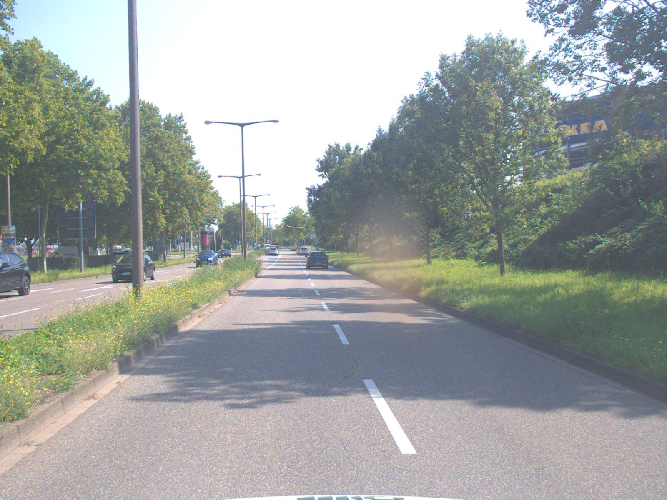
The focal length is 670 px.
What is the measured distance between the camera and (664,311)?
12920 millimetres

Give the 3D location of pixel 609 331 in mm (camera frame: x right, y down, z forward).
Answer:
(4001, 1119, 9872)

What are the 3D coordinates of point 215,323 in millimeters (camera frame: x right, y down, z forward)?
(-2455, 1454, 13951)

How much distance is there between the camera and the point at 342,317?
1534 centimetres

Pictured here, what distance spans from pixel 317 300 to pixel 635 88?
410 inches

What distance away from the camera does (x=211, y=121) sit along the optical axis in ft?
156

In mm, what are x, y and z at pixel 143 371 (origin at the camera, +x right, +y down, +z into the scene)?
(-2400, 1463, 8453)

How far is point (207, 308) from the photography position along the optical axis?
16.7m

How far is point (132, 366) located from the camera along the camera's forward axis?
8806mm

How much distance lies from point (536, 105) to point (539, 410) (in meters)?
19.7

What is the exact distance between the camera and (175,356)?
31.5 feet

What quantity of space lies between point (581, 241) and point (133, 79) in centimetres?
1880

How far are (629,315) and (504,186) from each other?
1128cm

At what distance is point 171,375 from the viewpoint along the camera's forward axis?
26.9 feet

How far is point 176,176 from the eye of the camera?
64.0m

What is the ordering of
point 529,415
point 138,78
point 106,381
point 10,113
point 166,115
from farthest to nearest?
point 166,115
point 10,113
point 138,78
point 106,381
point 529,415

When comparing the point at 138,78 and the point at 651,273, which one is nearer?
the point at 138,78

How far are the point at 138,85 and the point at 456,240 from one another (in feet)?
131

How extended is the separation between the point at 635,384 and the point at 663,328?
3.19 meters

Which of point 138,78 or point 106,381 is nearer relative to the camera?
point 106,381

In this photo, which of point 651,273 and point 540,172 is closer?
point 651,273

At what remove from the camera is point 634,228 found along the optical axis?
2387cm

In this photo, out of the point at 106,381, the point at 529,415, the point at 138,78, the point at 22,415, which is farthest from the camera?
the point at 138,78
